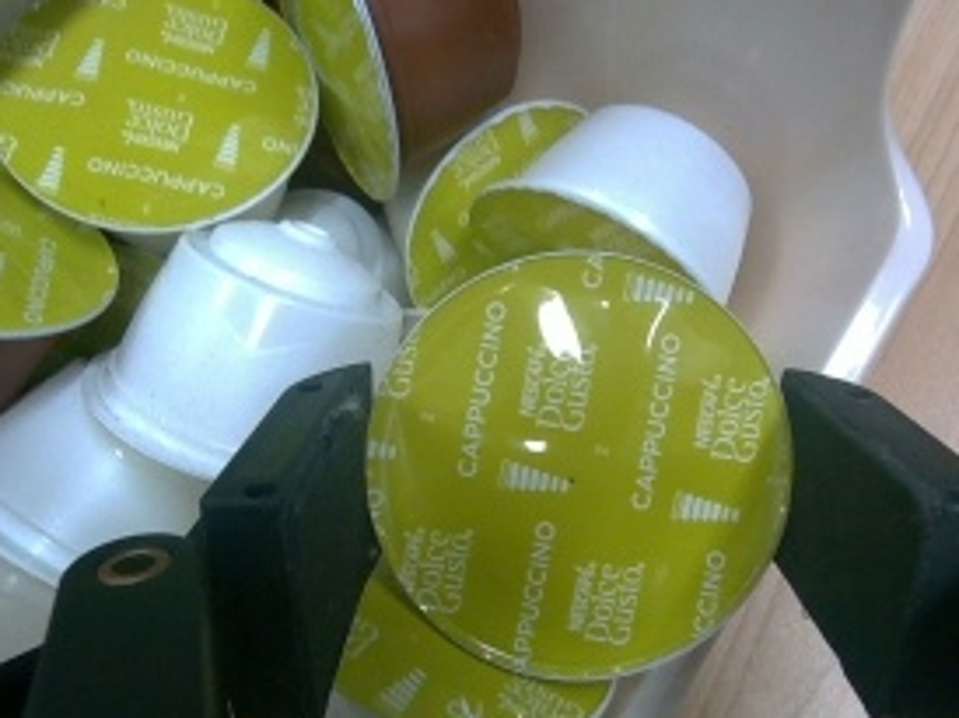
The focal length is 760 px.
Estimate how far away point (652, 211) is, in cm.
11.8
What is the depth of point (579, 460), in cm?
8.1
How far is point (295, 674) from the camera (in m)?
0.072
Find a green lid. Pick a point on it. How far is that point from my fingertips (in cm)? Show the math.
Where the fingertips would meet: pixel (568, 453), depth ≈ 11.4 cm
Green lid: pixel (579, 471), depth ≈ 8.1 cm
Forward = object depth − fingertip depth = 8.1 − 11.4 = -3.3 cm
Right of the fingertips ≈ -0.2 cm
Down from the fingertips ≈ 0.0 cm
Distance = √(forward² + right² + down²) = √((-3.3)² + (-0.2)² + 0.0²) = 3.3 cm
